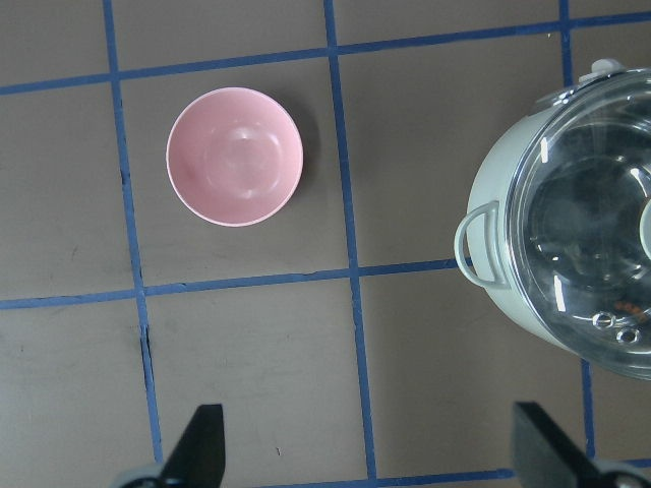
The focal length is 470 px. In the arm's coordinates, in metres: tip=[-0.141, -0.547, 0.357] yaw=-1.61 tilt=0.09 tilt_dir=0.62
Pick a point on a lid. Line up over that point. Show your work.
Lid: at (580, 193)
Where the gripper would land: (357, 287)
Gap right in the picture ~ 0.211 m
Gap up in the picture ~ 0.095 m
Picture right, in the arm's axes = (cos(yaw), sin(yaw)) = (cos(-1.61), sin(-1.61)) = (-0.039, -0.999)
Picture up, in the arm's axes = (-sin(yaw), cos(yaw)) = (0.999, -0.039)
Move = gap right * picture right + gap up * picture up = 0.211 * (-0.039, -0.999) + 0.095 * (0.999, -0.039) = (0.087, -0.214) m
Goal = tip + move = (-0.141, -0.547) + (0.087, -0.214) = (-0.054, -0.761) m
Distance to move = sqrt(0.087**2 + (-0.214)**2) = 0.231 m
Already lined up (within 0.02 m)? 0.231 >= 0.02, so no
